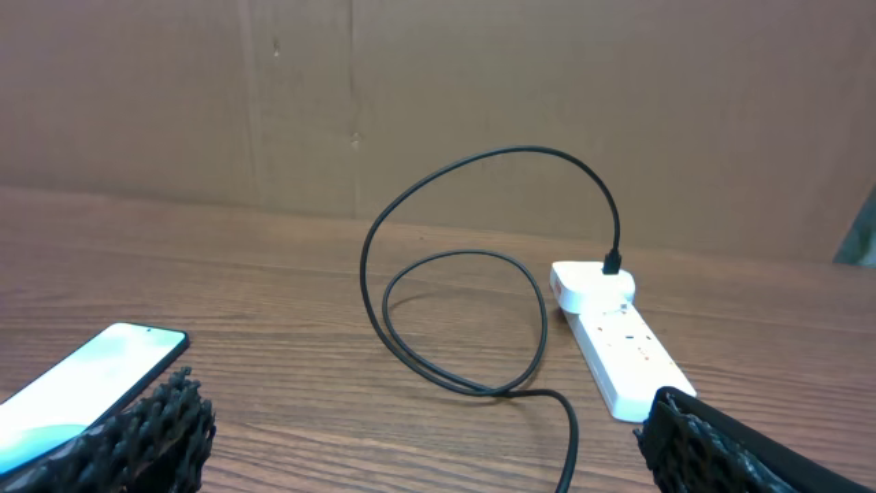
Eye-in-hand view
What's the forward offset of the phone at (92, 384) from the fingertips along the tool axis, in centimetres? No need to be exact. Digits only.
18
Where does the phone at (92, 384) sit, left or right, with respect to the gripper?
left
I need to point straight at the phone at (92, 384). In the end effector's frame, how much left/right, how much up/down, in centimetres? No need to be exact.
25 left, 16 down
